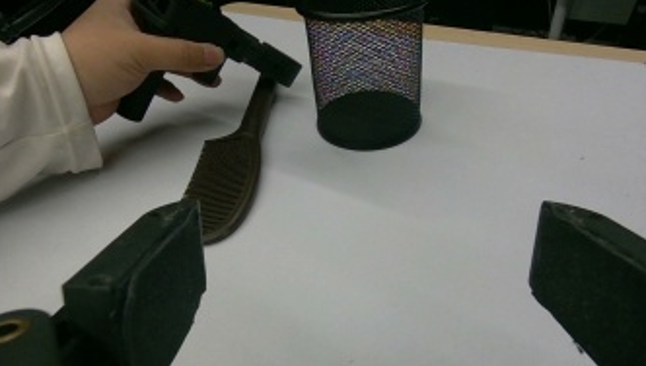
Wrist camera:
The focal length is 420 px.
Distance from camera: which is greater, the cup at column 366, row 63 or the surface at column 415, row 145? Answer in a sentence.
Ranking the cup at column 366, row 63 and the surface at column 415, row 145 by depth, the farther comes out as the surface at column 415, row 145.
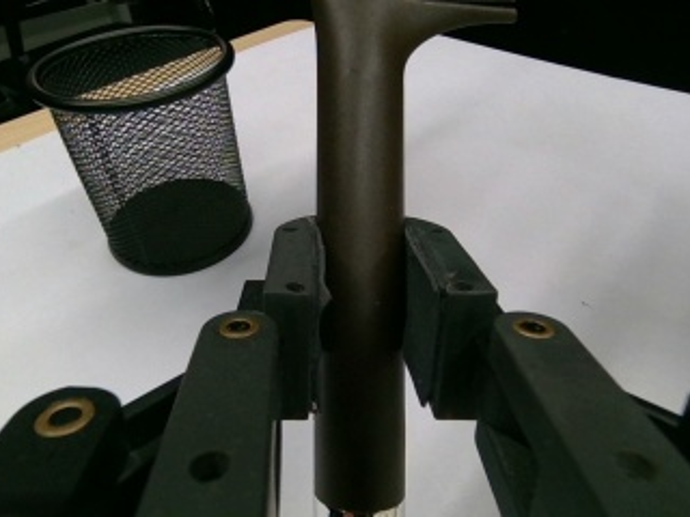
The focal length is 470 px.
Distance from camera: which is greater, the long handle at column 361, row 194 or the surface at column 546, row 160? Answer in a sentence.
Ranking the long handle at column 361, row 194 and the surface at column 546, row 160 by depth, the farther comes out as the surface at column 546, row 160.
